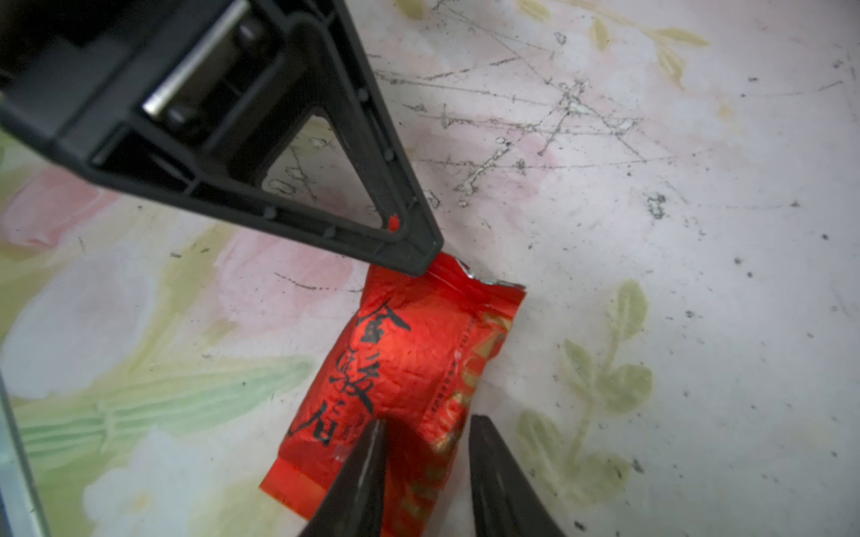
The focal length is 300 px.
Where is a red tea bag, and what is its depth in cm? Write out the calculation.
Position in the image: (401, 370)
Edge pixels: (325, 361), (463, 425)
Span in pixels = √((463 - 325)² + (425 - 361)²) = 152 px
True span ≈ 4.9 cm
Distance from the camera = focal length · true span / span in pixels = 300 · 4.9 / 152 = 9.7 cm
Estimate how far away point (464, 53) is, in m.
0.18
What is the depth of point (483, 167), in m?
0.15
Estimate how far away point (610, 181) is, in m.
0.15
